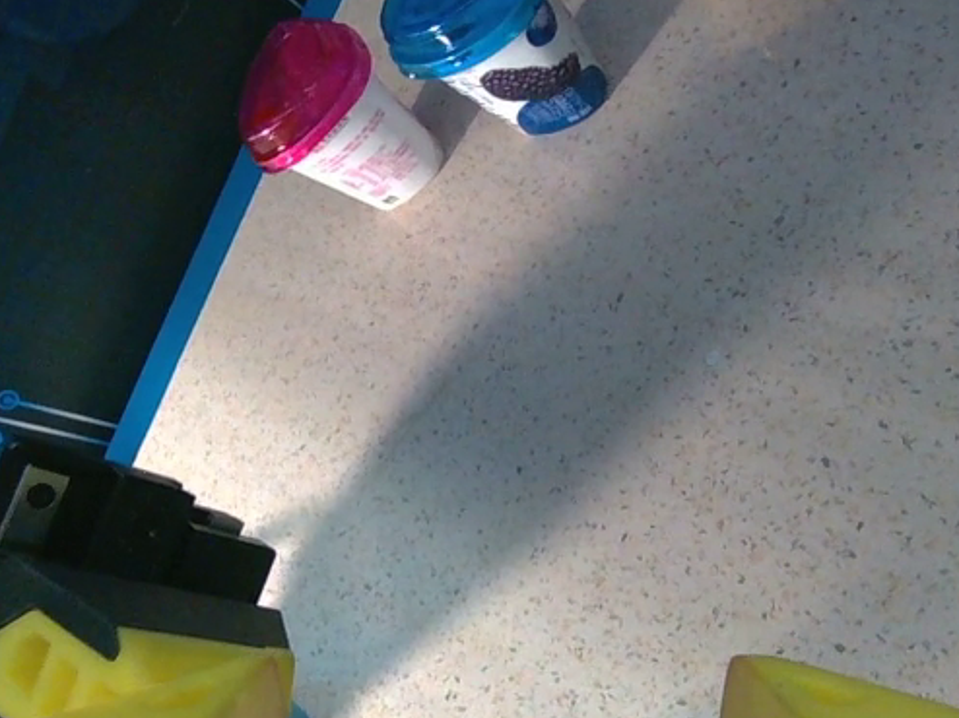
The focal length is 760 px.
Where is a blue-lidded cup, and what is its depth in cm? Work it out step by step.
Pixel: (472, 18)
Endpoints: (405, 73), (559, 4)
Span in the image = √((559 − 405)² + (73 − 4)²) = 169 px
Actual span ≈ 8.6 cm
Distance = focal length × actual span / span in the image = 760 × 8.6 / 169 = 38.7 cm
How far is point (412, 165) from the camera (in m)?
0.496
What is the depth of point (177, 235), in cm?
70.5
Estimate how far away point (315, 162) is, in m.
0.465
